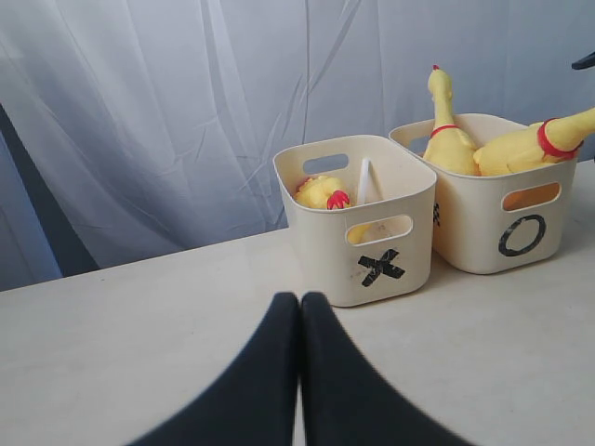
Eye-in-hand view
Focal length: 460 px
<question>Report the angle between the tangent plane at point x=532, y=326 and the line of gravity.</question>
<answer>90 degrees</answer>
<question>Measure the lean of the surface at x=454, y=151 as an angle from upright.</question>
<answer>73 degrees</answer>
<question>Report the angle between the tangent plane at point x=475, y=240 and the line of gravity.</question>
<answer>6 degrees</answer>
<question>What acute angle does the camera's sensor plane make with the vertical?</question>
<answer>28 degrees</answer>
